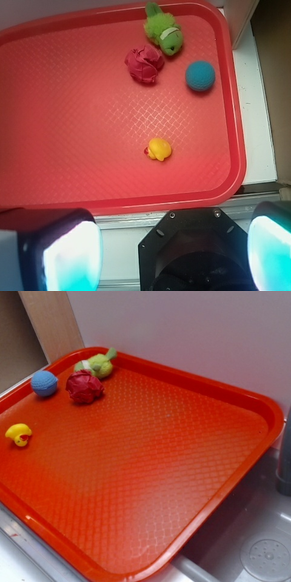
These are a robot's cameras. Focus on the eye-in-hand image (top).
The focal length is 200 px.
The distance between the lens and the blue knitted ball at <200, 76> is 10.5 inches.
Edge to edge, the tiny bright yellow rubber duck at <158, 150> spans 1.3 inches.
From where the picture was taken, the textured red-orange plastic tray at <57, 182> is about 11.6 inches away.
In reality, the blue knitted ball at <200, 76> is 1.6 inches wide.
